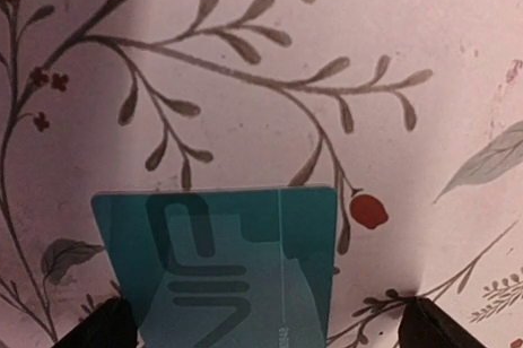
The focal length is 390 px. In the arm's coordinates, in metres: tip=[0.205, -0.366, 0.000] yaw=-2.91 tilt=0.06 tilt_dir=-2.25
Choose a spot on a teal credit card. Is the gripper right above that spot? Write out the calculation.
Teal credit card: pixel (226, 272)
Spot straight below the gripper: (267, 318)
Gap right in the image: about -0.010 m
Gap up in the image: about 0.019 m
Image right, in the arm's axes = (cos(yaw), sin(yaw)) = (cos(-2.91), sin(-2.91)) = (-0.973, -0.230)
Image up, in the arm's axes = (-sin(yaw), cos(yaw)) = (0.230, -0.973)
Move = gap right * image right + gap up * image up = -0.010 * (-0.973, -0.230) + 0.019 * (0.230, -0.973) = (0.014, -0.016) m
New position = tip + move = (0.205, -0.366) + (0.014, -0.016) = (0.219, -0.382) m
Length of the move = sqrt(0.014^2 + (-0.016)^2) = 0.021 m
Lined up (within 0.02 m)? 0.021 >= 0.02, so no
